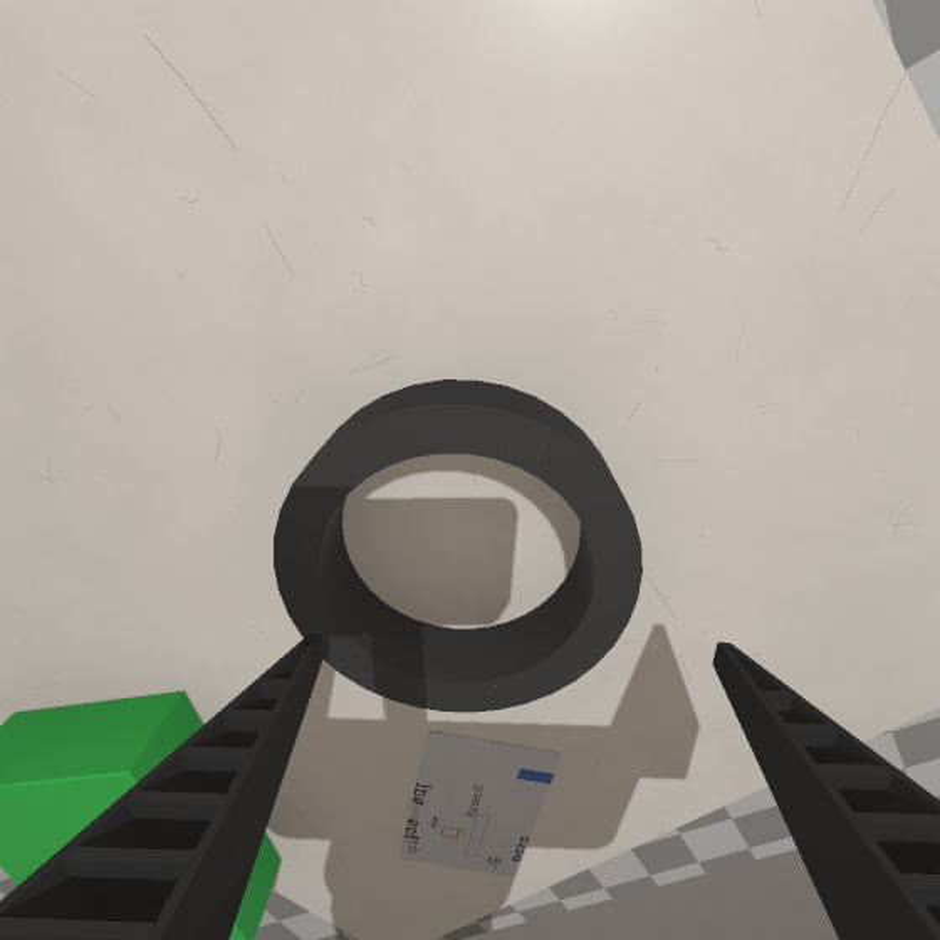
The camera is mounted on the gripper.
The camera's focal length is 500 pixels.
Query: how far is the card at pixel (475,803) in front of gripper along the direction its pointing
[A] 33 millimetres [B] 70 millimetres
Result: A
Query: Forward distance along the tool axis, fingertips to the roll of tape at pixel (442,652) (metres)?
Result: 0.021 metres.
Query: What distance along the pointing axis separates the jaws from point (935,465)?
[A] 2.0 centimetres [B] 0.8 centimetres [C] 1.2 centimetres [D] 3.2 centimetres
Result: D
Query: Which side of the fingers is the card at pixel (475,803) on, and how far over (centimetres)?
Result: Left 1.1 centimetres.
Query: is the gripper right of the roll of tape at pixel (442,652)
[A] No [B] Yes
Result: B
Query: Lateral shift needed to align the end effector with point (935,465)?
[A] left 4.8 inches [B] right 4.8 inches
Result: B
